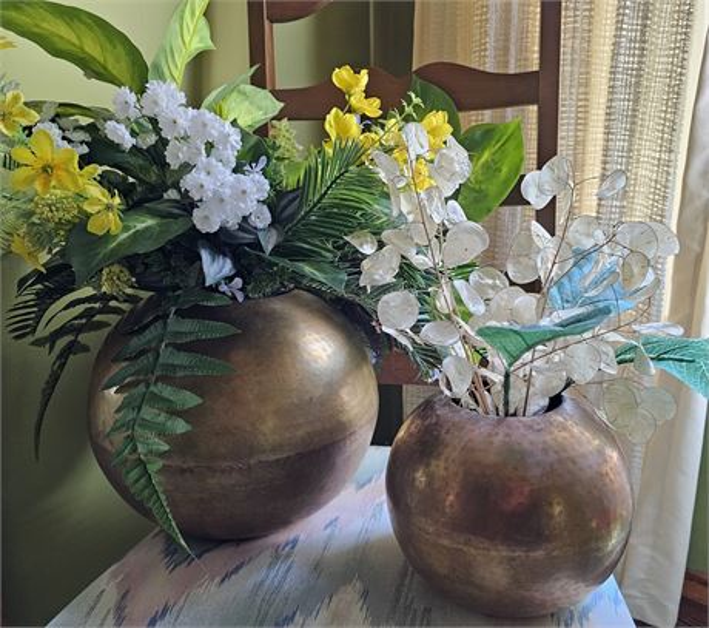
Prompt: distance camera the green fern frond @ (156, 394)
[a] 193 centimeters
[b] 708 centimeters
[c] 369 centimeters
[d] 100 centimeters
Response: [d] 100 centimeters

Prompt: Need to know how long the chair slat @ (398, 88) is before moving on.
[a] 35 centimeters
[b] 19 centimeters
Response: [a] 35 centimeters

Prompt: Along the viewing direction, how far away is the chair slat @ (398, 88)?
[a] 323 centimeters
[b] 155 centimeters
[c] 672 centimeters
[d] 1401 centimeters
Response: [b] 155 centimeters

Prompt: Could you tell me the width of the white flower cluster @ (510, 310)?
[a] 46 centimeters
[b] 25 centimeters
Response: [b] 25 centimeters

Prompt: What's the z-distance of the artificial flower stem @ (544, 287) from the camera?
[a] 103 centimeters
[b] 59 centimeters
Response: [a] 103 centimeters

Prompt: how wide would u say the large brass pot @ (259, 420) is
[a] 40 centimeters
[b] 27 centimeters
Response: [b] 27 centimeters

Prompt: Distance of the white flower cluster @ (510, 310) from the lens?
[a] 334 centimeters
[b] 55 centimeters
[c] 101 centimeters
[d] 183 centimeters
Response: [c] 101 centimeters

